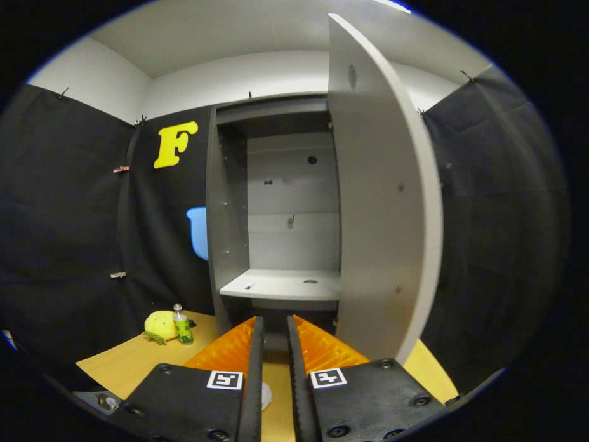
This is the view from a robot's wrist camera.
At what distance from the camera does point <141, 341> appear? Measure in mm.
492 mm
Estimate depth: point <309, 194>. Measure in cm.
77.7 cm
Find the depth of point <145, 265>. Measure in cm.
87.0 cm
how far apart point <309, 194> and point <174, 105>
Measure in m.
1.057 m
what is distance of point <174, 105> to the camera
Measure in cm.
93.2 cm
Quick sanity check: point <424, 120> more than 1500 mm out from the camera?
no
